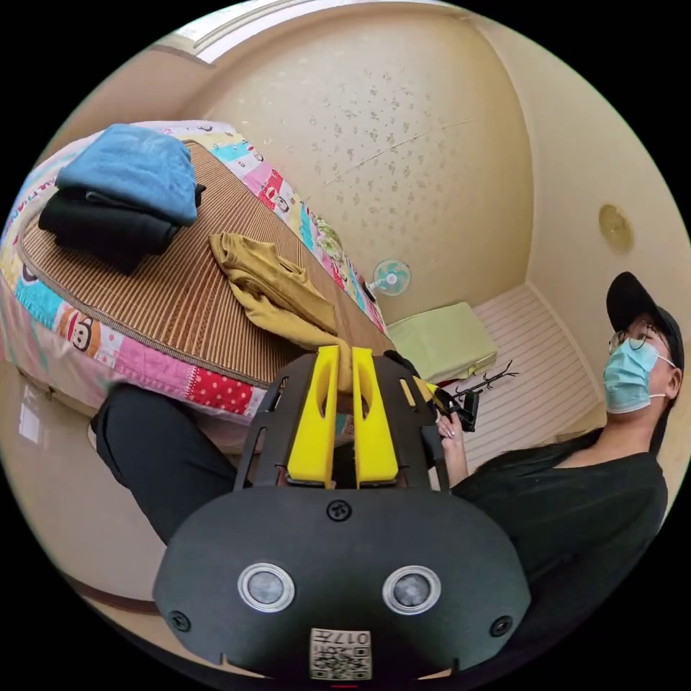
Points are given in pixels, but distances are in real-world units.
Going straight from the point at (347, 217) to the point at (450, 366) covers 1.91 m.
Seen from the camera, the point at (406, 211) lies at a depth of 1.48 m.
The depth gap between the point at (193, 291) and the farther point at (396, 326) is 2.33 m.
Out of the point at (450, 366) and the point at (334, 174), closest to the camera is the point at (334, 174).
